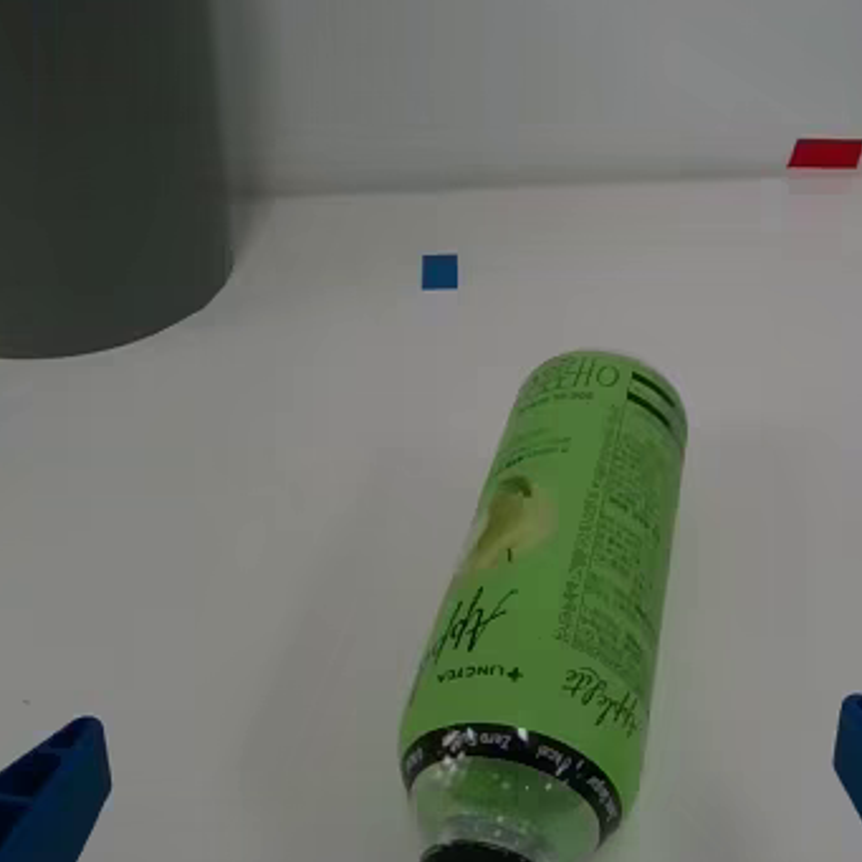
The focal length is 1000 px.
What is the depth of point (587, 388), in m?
0.327
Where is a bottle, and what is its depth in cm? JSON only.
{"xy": [527, 719], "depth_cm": 23.0}
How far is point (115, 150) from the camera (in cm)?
41.8
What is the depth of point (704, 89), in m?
0.579
